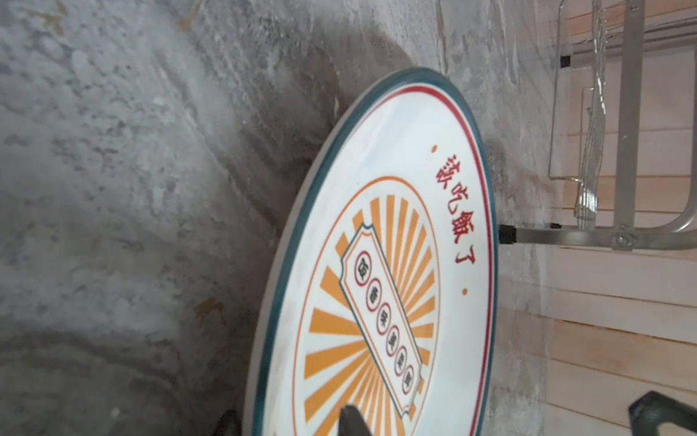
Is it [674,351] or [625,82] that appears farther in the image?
[674,351]

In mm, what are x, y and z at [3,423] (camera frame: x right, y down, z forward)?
(-60, 34, 61)

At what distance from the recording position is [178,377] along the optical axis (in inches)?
3.61

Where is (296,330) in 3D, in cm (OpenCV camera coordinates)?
(-1.6, 3.2, 11.8)

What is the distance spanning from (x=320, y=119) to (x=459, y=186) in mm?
100

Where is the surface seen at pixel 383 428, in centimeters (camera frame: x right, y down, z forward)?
(1.3, 8.3, 17.4)

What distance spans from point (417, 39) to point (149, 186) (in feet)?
0.517

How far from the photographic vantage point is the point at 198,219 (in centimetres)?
9.4

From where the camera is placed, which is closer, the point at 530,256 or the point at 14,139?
the point at 14,139

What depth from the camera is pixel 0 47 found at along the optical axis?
0.058m

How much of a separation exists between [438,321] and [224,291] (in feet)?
0.479

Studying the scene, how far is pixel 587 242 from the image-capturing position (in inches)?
12.93

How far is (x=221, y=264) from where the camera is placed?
0.332 ft

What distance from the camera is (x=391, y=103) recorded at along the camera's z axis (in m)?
0.138

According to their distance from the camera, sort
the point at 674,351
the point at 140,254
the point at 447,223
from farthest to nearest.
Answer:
the point at 674,351 → the point at 447,223 → the point at 140,254

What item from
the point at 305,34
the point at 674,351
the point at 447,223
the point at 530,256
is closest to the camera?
the point at 305,34

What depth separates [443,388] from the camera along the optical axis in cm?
22.3

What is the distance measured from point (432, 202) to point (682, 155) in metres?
0.714

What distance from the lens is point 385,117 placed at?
0.142m

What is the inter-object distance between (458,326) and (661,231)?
0.178 metres

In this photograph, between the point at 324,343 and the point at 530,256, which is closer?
the point at 324,343

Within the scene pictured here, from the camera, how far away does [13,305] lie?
62 millimetres

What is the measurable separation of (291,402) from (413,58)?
0.504 feet
